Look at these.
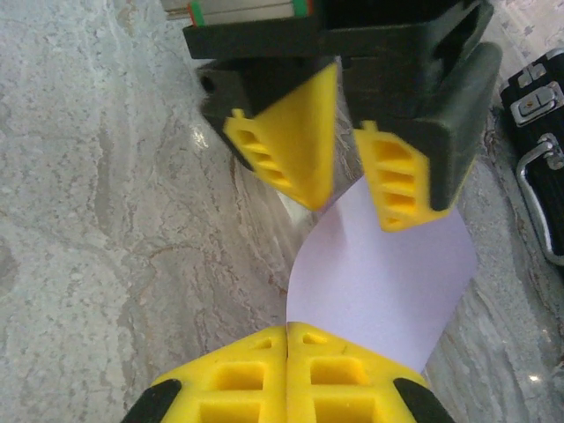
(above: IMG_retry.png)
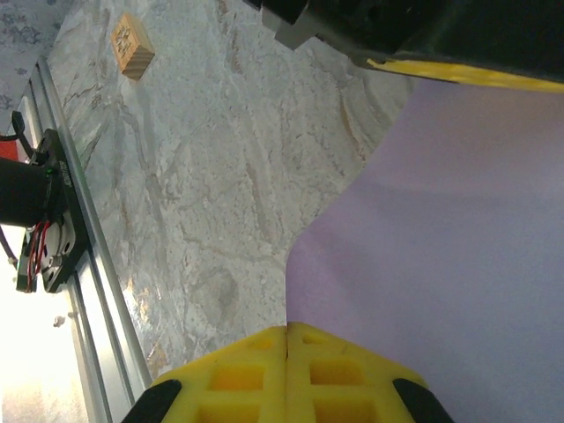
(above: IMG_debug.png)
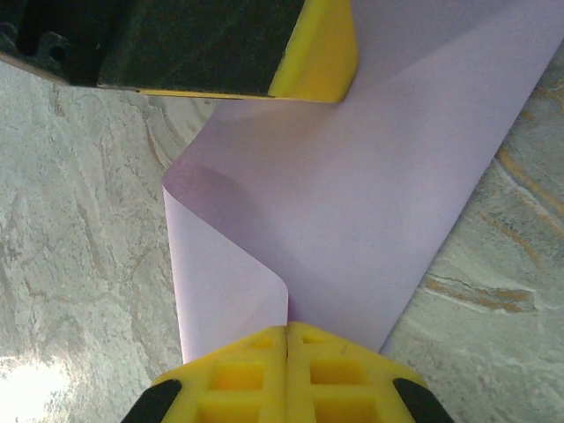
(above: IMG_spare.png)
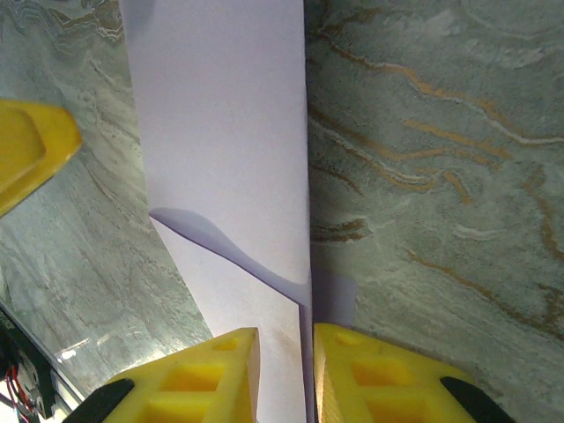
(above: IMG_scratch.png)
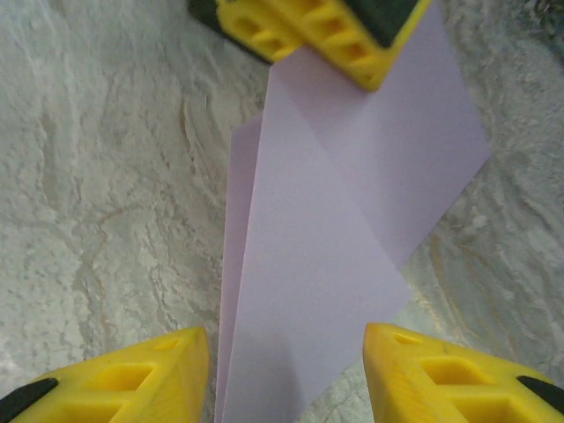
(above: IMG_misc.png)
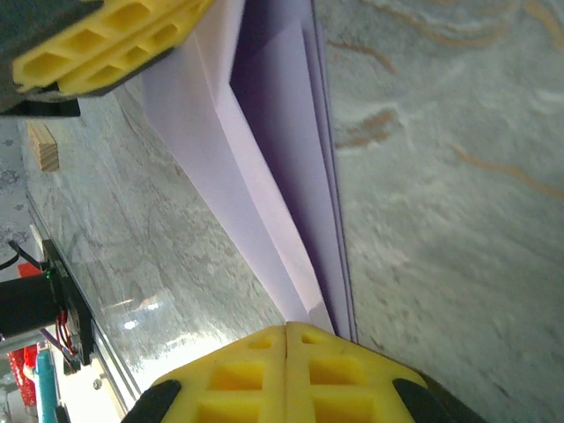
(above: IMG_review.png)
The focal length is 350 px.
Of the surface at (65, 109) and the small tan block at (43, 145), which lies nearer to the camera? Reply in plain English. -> The surface at (65, 109) is closer to the camera.
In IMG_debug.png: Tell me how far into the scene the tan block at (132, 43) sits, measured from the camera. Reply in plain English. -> Roughly 27.4 centimetres.
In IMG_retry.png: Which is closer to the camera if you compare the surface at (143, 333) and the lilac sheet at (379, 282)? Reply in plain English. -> The surface at (143, 333), it seems.
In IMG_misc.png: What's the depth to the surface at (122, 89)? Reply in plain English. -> It's about 16.1 centimetres away.
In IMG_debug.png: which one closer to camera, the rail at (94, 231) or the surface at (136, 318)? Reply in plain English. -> The surface at (136, 318) is closest.
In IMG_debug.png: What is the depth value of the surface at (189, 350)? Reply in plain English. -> Roughly 18.3 centimetres.
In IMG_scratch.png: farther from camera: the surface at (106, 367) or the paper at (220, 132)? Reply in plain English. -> Farther: the surface at (106, 367)
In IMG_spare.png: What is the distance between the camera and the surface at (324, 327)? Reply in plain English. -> The surface at (324, 327) sits about 10.5 centimetres away.
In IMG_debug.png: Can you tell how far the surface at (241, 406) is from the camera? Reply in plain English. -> It's about 5.8 centimetres away.
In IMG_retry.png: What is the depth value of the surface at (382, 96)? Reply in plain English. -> 7.6 centimetres or so.
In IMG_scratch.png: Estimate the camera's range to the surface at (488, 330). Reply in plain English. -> Close to 7.9 centimetres.
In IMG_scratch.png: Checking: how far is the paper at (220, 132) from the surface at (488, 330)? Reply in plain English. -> Straight line: 9.5 centimetres.
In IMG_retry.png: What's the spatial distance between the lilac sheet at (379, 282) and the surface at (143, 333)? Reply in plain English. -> Just about 11.5 centimetres.
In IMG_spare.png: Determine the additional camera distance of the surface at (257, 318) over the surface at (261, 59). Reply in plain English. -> Depth difference is 4.0 centimetres.
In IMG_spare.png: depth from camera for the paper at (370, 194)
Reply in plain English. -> It's about 10.2 centimetres away.
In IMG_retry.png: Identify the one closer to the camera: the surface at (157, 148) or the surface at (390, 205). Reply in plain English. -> The surface at (390, 205) is closest.
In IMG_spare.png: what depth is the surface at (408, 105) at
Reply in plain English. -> 9.9 centimetres or so.
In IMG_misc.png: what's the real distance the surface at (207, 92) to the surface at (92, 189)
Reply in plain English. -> About 7.1 centimetres.
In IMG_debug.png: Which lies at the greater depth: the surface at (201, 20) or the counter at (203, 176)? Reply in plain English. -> I'd go with the surface at (201, 20).
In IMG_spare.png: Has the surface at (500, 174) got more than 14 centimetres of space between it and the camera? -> no
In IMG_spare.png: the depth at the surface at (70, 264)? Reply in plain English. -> Roughly 17.5 centimetres from the viewpoint.
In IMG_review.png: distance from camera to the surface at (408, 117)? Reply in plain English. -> I'd estimate 6.3 centimetres.
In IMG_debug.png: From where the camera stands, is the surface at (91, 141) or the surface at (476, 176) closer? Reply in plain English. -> The surface at (476, 176) is the nearer one.
